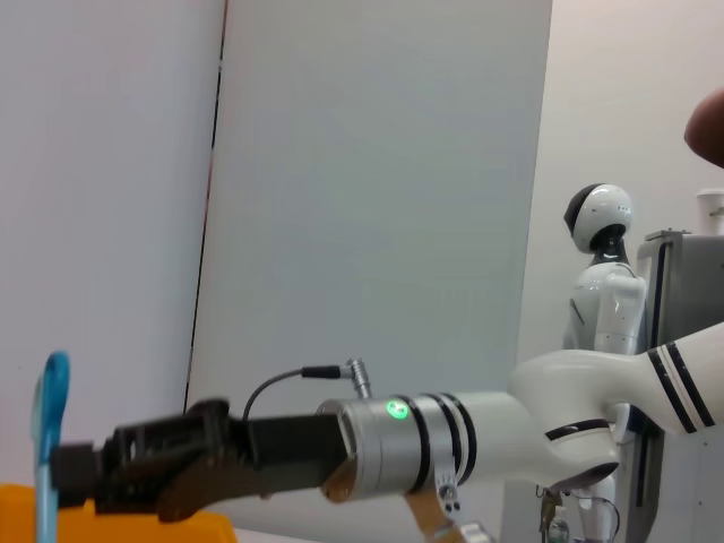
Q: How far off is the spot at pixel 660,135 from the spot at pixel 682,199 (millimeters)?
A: Approximately 227 mm.
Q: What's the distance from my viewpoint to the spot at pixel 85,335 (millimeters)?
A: Roughly 627 mm.
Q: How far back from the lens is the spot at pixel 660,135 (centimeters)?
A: Depth: 230.4 cm.
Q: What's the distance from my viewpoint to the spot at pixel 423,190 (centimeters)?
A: About 80.1 cm.
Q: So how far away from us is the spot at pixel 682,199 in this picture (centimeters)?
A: 228.1 cm, roughly.
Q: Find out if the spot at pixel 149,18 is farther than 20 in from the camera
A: yes
